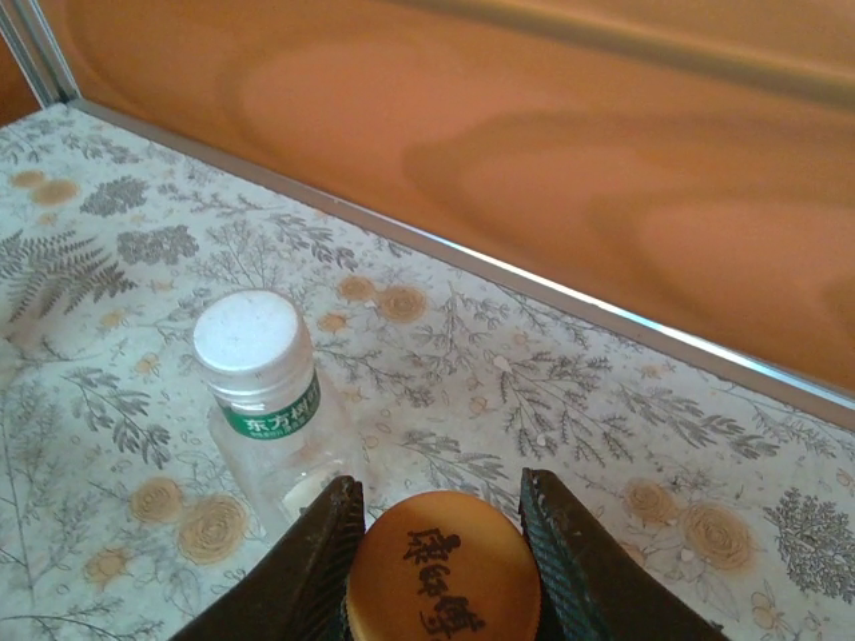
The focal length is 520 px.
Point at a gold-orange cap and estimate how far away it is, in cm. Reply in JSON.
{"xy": [444, 568], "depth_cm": 7.8}
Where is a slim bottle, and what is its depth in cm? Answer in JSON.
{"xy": [283, 433], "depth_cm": 20.4}
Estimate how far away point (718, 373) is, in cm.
38.0
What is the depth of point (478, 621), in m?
0.074
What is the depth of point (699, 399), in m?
0.362
